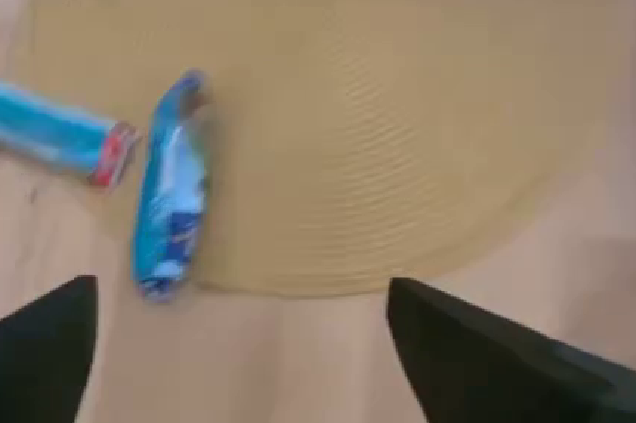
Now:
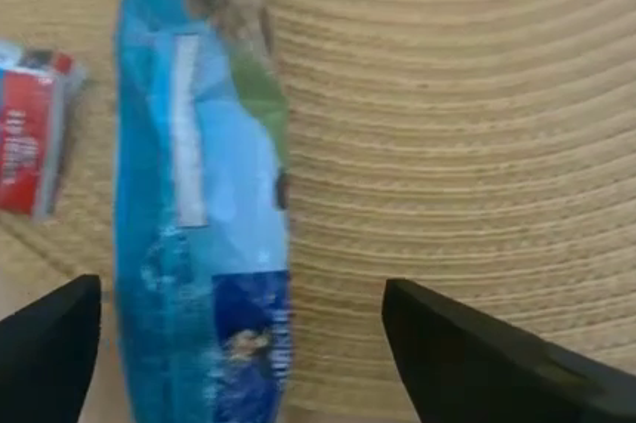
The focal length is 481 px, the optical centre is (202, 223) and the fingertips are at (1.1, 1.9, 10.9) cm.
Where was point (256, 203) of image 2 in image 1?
[191, 187]
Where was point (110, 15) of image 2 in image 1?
[154, 112]
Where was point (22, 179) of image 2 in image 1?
[106, 173]
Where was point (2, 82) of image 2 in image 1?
[106, 134]
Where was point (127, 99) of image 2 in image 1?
[152, 145]
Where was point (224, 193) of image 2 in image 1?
[180, 182]
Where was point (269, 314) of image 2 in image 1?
[189, 227]
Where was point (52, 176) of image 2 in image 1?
[118, 173]
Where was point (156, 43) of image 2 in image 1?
[166, 127]
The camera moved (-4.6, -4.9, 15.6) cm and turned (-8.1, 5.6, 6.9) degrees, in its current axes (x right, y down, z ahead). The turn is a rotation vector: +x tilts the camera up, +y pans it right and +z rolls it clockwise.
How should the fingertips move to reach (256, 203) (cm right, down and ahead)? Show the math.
Same point in image 1: (191, 187)
Lens distortion: small
Corrected for the turn = (191, 187) rotated by (8.1, -5.6, -6.9) degrees = (134, 122)
Parallax in x = 134 - 256 = -122 px
Pixels from centre = 134 - 202 = -68 px
Depth = (focal length × move right - pixels from centre × move ahead) / parallax = (481 × (-4.6) - (-68) × 15.6) / (-122) = (-2212.6 - (-1060.8)) / (-122) = -1151.8 / (-122) = 9.4 cm
Right of the camera = (x - centre x) × depth / focal length = (256 - 202) × 9.4 / 481 = 1.1 cm
Down from the camera = (y - centre y) × depth / focal length = (203 - 223) × 9.4 / 481 = -0.4 cm
From the fingertips = (right, down, depth) - fingertips = (1.1, -0.4, 9.4) - (1.1, 1.9, 10.9) = (0.0, -2.3, -1.5) cm
If I closed now, would that point be between the fingertips? no
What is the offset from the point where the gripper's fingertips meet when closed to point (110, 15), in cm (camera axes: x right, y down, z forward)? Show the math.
Same point in image 1: (154, 112)
Lens distortion: small, but the point shifts too little to triangulate reliably
Depth ≈ 12.8 cm
Right of the camera = (x - centre x) × depth / focal length = (110 - 202) × 12.8 / 481 = -2.4 cm
Down from the camera = (y - centre y) × depth / focal length = (15 - 223) × 12.8 / 481 = -5.5 cm
From the fingertips = (right, down, depth) - fingertips = (-2.4, -5.5, 12.8) - (1.1, 1.9, 10.9) = (-3.5, -7.4, 1.9) cm
If I closed now, would that point be between the fingertips? no
